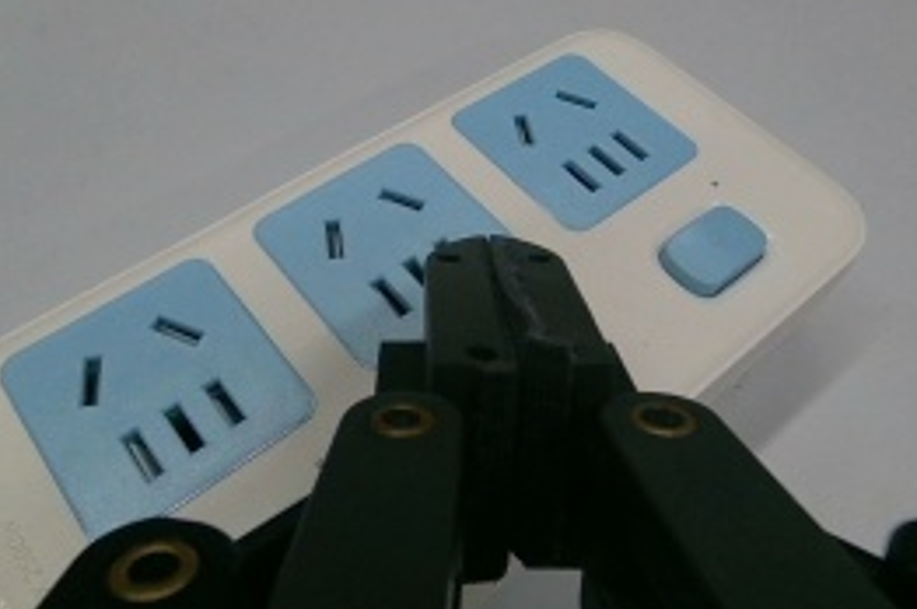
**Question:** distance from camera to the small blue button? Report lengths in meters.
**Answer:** 0.124 m

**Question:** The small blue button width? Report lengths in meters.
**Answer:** 0.012 m

